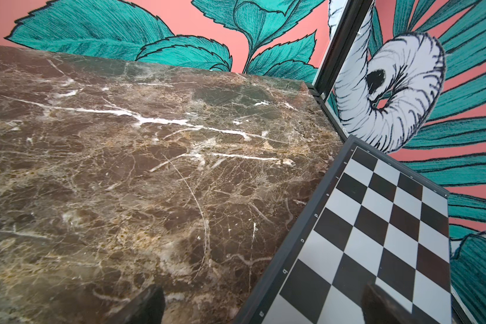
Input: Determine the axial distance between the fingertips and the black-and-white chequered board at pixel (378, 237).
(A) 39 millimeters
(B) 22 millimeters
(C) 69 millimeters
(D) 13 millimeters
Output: C
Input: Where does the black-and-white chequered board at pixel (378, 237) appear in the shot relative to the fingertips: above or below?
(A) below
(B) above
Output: B
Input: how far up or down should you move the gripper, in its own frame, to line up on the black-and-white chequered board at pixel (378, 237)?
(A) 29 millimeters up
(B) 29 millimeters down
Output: B
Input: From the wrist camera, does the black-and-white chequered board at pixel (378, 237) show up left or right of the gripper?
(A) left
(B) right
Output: B
